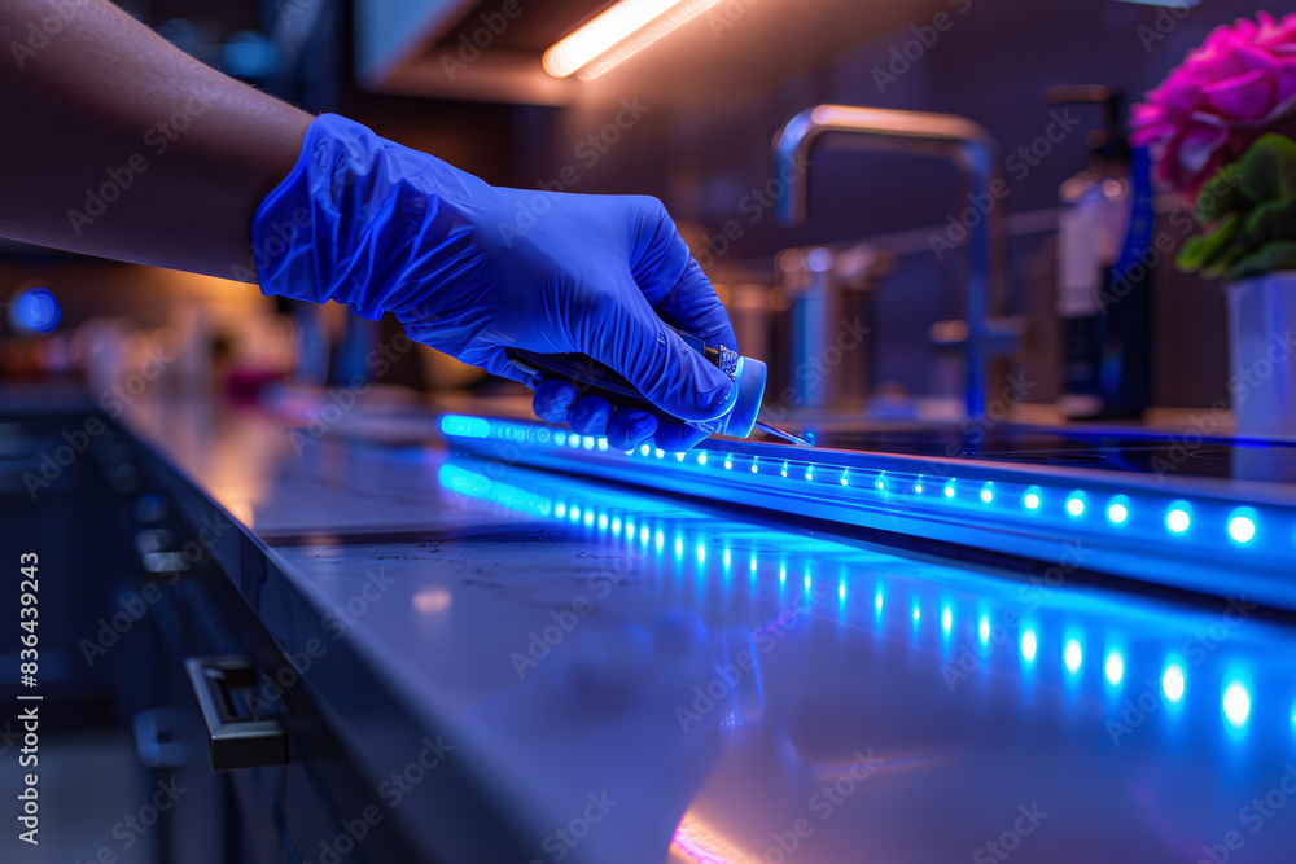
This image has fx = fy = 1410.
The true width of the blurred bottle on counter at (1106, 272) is 6.0 centimetres.
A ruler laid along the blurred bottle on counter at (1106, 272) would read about 21.5 centimetres.
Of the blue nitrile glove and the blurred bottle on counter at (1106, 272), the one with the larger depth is the blurred bottle on counter.
